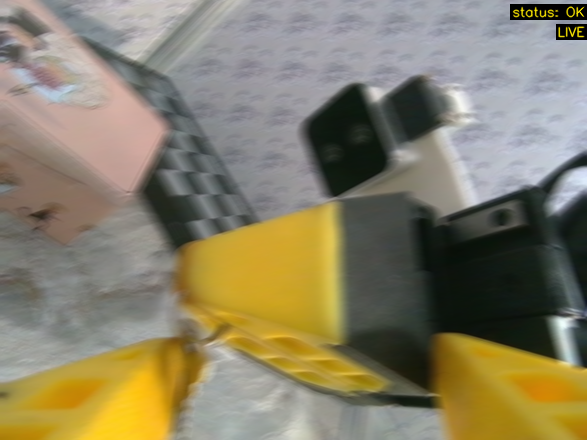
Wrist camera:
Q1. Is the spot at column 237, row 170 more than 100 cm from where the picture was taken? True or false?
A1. False

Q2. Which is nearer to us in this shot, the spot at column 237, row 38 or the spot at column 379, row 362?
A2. The spot at column 379, row 362 is closest.

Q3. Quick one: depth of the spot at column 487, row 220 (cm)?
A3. Somewhere near 12.1 cm.

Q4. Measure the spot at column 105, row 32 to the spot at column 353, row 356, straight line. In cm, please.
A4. Looks like 72.5 cm.

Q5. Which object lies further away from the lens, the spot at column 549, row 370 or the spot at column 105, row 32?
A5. Probably the spot at column 105, row 32.

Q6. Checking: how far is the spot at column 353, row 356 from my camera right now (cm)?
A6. Roughly 8.2 cm.

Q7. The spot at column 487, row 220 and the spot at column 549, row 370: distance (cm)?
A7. 6.0 cm or so.

